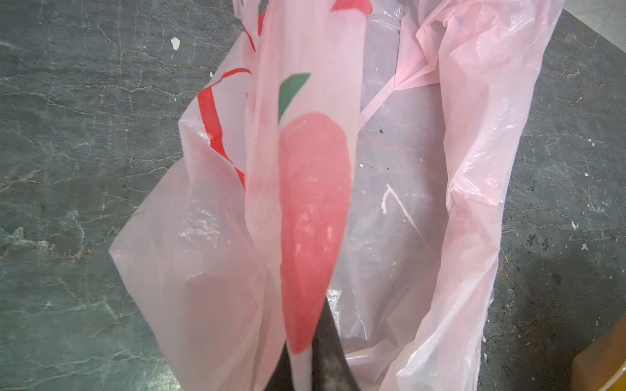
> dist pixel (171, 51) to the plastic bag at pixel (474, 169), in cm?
Approx. 24.3 centimeters.
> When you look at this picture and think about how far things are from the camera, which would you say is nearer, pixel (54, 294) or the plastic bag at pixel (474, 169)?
Pixel (54, 294).
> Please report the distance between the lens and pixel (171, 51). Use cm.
Approx. 16.6 centimeters.
